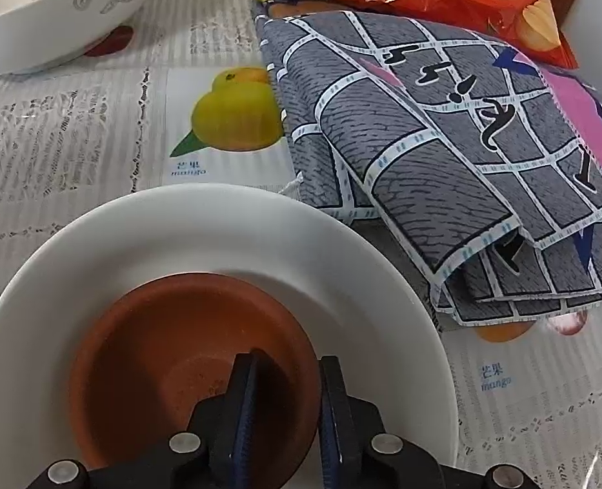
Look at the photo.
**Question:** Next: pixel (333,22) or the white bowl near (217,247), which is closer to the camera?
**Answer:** white bowl near (217,247)

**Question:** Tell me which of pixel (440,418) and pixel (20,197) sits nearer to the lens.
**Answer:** pixel (440,418)

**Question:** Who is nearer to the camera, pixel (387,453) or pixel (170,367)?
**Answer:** pixel (387,453)

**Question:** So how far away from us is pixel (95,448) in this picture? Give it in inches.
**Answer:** 3.4

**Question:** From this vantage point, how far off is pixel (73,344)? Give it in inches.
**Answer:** 3.9

